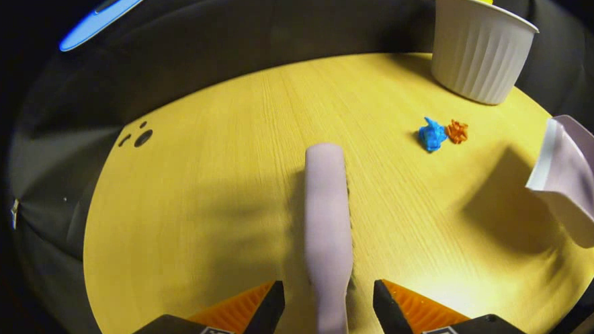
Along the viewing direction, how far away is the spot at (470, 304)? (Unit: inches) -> Around 4.4 in.
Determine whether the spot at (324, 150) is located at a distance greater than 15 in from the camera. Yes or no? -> No
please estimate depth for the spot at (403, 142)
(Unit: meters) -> Its depth is about 0.260 m.
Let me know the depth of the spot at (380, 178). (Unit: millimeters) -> It's about 229 mm away.
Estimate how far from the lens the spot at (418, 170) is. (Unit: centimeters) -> Maybe 22.7 cm.
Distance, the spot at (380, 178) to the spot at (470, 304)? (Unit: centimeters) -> My estimate is 19.0 cm.
